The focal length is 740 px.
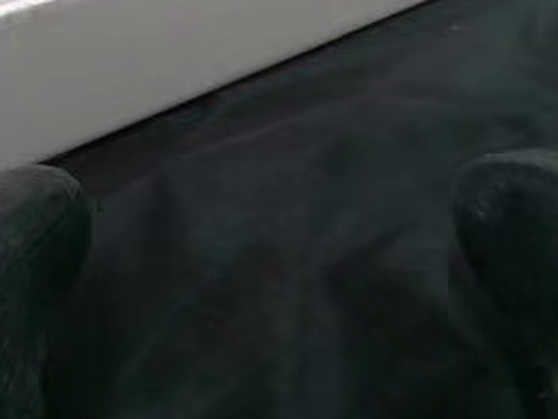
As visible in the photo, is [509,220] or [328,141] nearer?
[509,220]

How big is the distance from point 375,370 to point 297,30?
0.089 m

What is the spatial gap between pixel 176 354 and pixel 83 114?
54 millimetres

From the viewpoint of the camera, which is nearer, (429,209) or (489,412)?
(489,412)

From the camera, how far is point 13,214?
0.252 ft

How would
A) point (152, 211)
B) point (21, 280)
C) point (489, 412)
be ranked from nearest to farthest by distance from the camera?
point (21, 280)
point (489, 412)
point (152, 211)

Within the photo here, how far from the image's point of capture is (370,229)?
12.9cm

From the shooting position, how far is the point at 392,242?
12.7cm

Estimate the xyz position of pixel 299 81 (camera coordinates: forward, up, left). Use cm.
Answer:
(16.8, 3.0, -0.4)

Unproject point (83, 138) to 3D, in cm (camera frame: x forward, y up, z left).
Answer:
(14.1, 1.4, 3.9)

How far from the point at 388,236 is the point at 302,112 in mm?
42

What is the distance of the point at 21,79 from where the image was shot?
0.400 ft

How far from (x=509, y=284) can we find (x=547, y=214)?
13 millimetres

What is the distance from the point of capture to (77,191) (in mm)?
90

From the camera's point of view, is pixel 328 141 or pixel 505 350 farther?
pixel 328 141

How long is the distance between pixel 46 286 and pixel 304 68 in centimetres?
10.7

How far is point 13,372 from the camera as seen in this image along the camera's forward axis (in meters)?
0.071

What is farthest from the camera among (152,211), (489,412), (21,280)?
(152,211)

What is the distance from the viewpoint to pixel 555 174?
3.35 inches

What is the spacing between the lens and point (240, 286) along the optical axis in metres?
0.118

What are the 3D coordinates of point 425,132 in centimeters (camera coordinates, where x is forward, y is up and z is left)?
(15.5, 1.6, -3.0)

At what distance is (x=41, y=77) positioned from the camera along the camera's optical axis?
0.125 m
